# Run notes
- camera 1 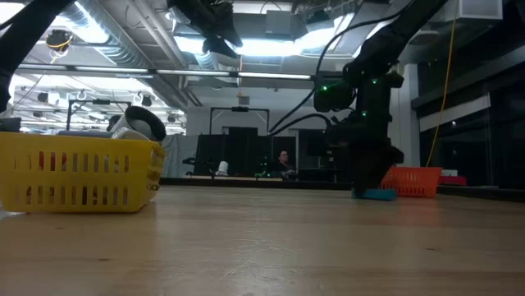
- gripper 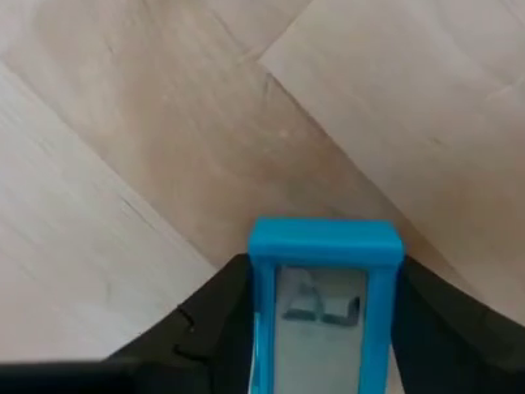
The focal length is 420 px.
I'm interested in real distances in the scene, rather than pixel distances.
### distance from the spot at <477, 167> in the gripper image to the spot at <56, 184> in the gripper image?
10.1 cm

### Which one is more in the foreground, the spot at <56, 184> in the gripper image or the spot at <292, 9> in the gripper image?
the spot at <292, 9> in the gripper image

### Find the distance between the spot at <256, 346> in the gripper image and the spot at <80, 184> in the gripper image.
5.9 cm

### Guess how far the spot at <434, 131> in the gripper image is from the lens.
8.9 cm

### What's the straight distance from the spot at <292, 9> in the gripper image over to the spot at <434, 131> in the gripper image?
3.9 cm

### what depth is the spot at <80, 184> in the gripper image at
10.9 cm

